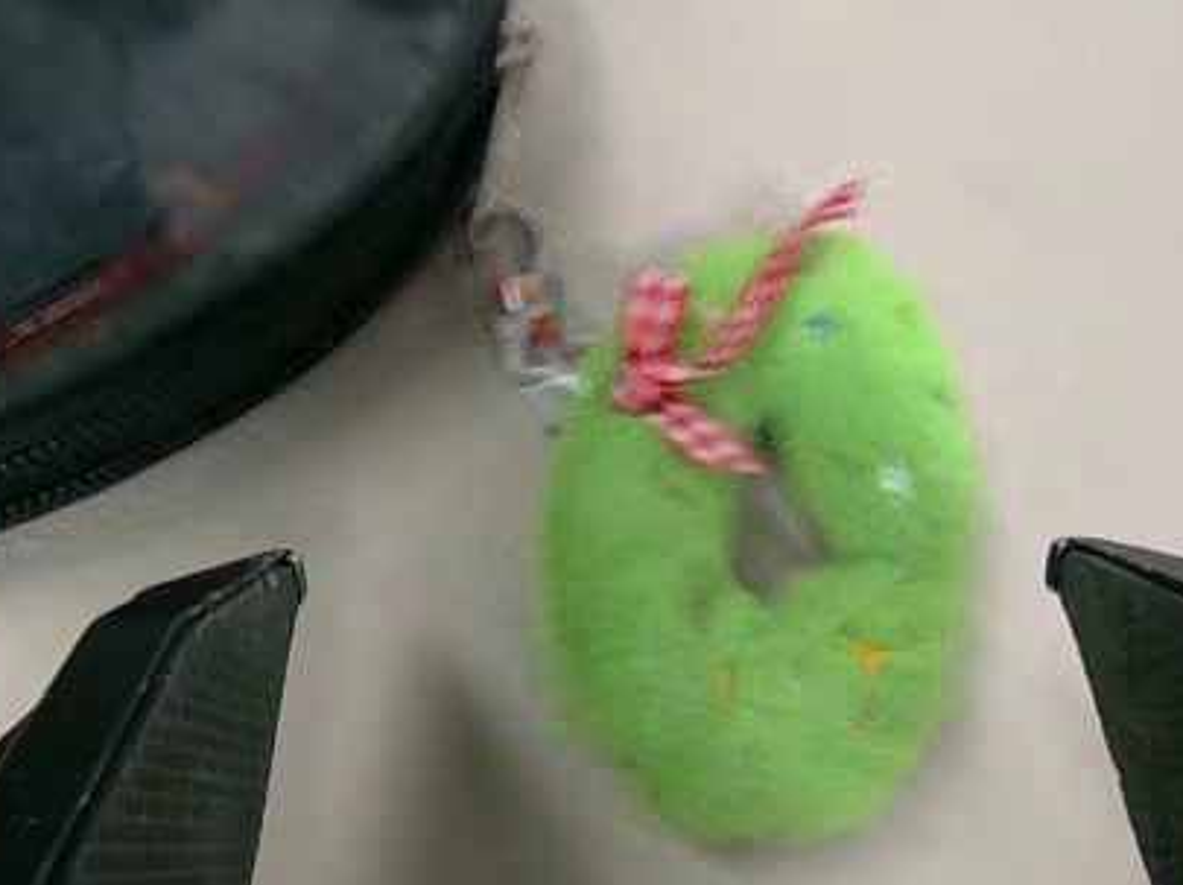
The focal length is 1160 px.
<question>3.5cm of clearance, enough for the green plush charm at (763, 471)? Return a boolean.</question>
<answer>false</answer>
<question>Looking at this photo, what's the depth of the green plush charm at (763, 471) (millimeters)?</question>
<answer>The green plush charm at (763, 471) sits about 149mm away.</answer>
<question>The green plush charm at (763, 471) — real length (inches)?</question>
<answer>Maybe 3.2in.</answer>
